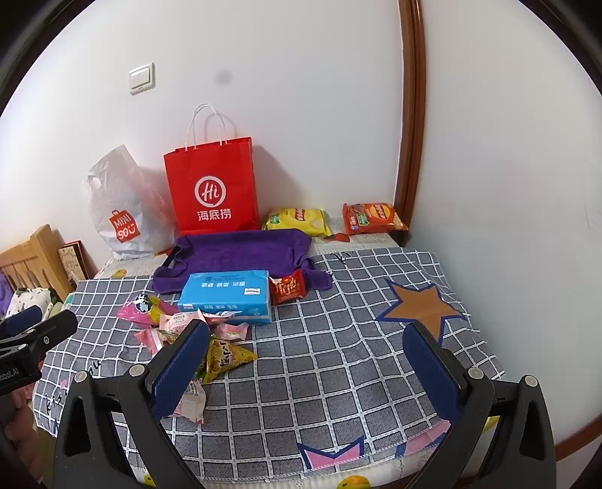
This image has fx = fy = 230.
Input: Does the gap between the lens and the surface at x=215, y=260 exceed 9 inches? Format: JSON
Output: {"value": true}
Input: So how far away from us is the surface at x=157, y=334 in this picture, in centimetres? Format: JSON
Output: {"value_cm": 28.0}
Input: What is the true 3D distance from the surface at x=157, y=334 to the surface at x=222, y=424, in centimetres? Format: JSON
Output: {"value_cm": 16.0}
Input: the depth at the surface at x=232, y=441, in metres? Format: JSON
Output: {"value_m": 0.209}
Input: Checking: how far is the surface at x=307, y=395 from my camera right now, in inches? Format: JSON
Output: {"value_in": 10.7}
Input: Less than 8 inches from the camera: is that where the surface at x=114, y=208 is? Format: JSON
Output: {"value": false}
